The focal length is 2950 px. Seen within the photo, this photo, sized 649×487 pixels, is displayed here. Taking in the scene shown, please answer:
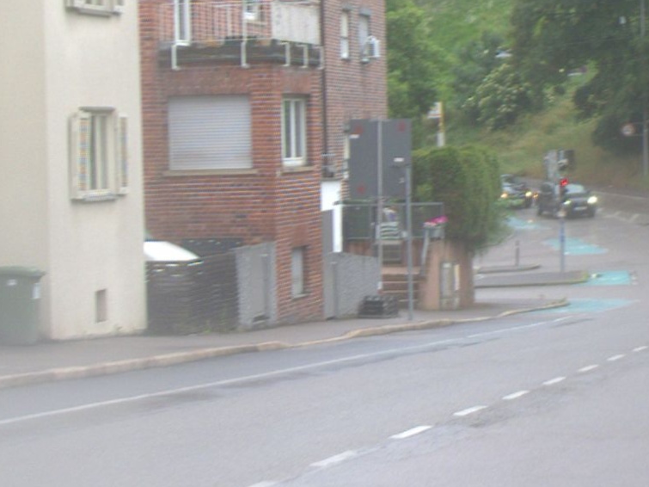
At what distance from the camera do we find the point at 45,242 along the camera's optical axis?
4058cm

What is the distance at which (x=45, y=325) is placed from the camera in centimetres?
3966

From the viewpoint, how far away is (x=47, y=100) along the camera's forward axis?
1594 inches

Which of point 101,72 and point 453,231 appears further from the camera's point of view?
point 453,231

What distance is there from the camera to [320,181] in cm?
5255

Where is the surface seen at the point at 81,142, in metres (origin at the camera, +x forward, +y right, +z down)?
(40.70, -3.36, -1.39)

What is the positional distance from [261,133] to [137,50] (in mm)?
8032

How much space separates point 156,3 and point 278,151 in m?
7.26

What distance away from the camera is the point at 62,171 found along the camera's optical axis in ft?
133

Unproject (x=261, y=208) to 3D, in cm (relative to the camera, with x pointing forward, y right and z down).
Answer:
(5125, -109, -60)

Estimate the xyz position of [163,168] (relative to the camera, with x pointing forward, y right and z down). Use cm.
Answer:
(4486, -245, -114)

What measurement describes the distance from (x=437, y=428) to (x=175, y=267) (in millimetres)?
22564

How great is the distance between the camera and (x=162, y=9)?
4490 cm

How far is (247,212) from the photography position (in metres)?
51.3

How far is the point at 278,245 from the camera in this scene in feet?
162

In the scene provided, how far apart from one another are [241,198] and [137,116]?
799 cm

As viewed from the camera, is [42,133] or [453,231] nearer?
[42,133]

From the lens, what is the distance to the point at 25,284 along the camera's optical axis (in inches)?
1569

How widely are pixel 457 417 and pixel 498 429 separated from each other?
1451 millimetres

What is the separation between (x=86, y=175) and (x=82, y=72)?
1.44 meters
